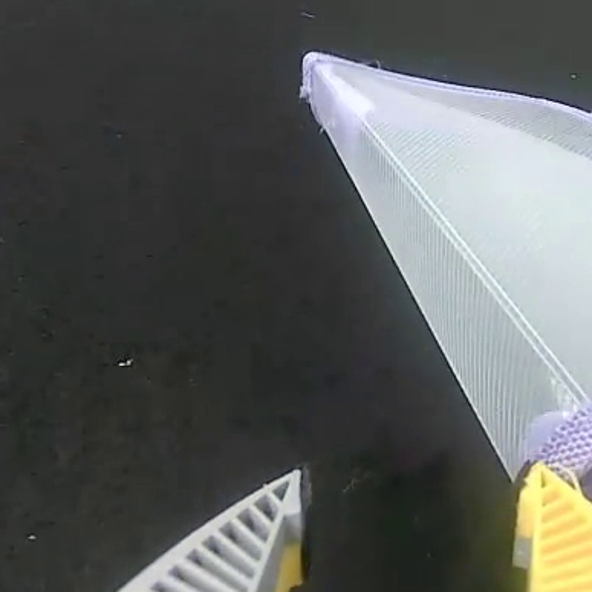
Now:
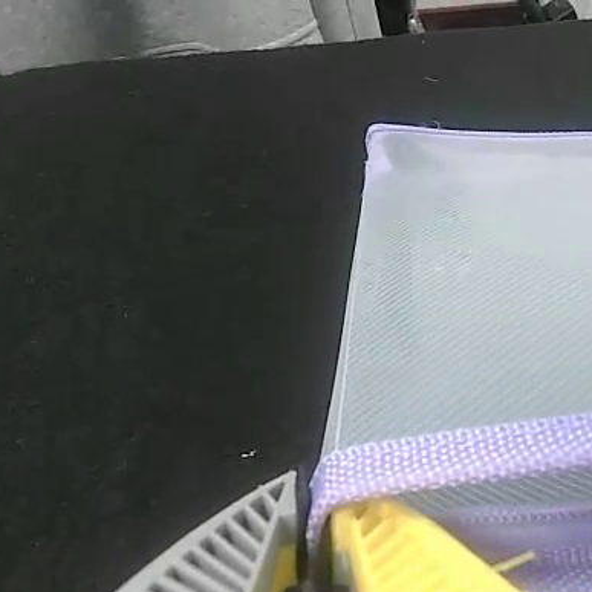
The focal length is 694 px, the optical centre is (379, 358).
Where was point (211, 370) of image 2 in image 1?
[71, 301]
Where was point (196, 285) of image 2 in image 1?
[53, 221]
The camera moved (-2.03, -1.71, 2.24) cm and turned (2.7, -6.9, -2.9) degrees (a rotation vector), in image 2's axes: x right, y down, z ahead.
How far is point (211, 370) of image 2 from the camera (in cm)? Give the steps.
Same point in image 1: (71, 301)
Lens distortion: small
With the camera's turn undone = (71, 301) rotated by (-2.7, 6.9, 2.9) degrees = (169, 323)
Shift in y = 323 - 370 = -47 px
Pixels from centre = 323 - 358 = -35 px
Depth = (focal length · move down - pixels from centre · move ahead) / shift = (694 · (-1.71) - (-35) · 2.24) / (-47) = (-1186.74 - (-78.4)) / (-47) = -1108.34 / (-47) = 23.6 cm
